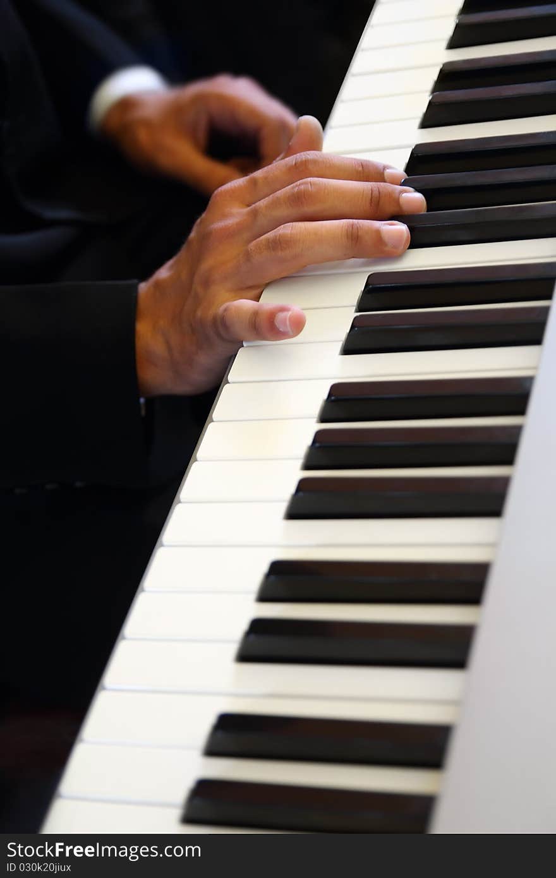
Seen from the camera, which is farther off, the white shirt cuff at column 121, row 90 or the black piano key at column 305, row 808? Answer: the white shirt cuff
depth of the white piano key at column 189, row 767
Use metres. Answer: 0.516m
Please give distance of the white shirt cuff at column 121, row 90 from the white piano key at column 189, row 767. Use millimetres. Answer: 647mm
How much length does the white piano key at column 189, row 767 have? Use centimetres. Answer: 14.5cm
